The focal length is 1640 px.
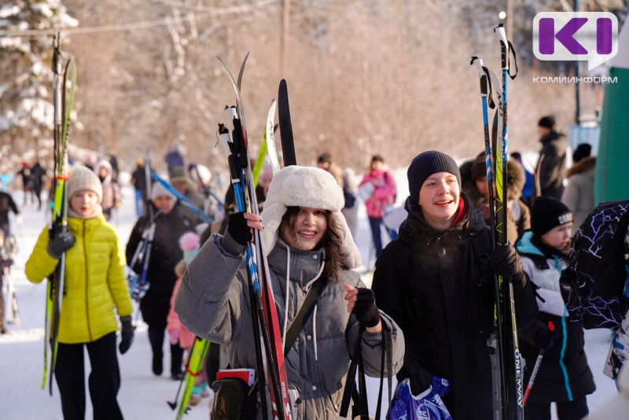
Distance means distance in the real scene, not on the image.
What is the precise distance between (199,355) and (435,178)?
3.45 meters

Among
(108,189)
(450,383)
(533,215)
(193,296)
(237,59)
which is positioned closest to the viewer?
(193,296)

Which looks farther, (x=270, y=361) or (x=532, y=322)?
(x=532, y=322)

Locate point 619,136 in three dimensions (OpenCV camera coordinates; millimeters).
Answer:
(2061, -497, 11102)

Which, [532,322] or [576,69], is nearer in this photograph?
[532,322]

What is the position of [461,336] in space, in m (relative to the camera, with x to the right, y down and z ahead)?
(0.59, 0.50, 6.52)

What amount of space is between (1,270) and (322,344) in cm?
1118

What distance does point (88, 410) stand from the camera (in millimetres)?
11828

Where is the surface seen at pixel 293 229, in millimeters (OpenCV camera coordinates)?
(-76, 70, 6004)

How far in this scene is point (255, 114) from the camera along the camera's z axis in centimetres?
6894

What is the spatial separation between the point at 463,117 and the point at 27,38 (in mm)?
20099

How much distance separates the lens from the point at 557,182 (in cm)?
1750

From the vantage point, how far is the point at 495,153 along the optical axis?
6.71 metres

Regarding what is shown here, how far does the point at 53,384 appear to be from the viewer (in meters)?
13.4

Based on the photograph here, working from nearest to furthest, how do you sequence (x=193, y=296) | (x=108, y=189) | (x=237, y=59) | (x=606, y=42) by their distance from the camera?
(x=193, y=296)
(x=606, y=42)
(x=108, y=189)
(x=237, y=59)

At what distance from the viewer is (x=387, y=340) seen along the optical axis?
5812mm

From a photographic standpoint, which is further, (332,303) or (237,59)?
(237,59)

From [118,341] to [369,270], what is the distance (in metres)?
8.40

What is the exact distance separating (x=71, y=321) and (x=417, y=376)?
3.48 meters

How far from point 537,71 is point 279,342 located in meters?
73.7

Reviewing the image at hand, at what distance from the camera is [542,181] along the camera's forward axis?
17.3 meters

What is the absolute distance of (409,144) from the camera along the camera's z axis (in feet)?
191

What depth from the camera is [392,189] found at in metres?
24.4
